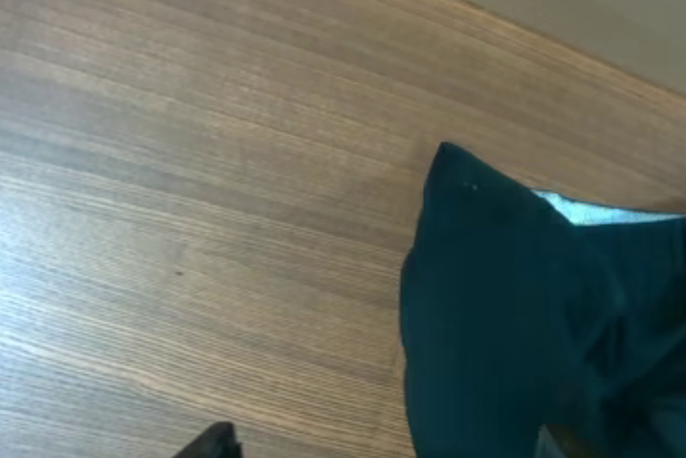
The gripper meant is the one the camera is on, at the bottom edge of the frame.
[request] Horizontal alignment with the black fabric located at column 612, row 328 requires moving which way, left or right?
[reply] right
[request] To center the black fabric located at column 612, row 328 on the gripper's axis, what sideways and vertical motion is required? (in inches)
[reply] 6.5 inches to the right; 7.8 inches down
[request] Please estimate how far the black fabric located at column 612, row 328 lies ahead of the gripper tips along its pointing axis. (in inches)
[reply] about 12.6 inches
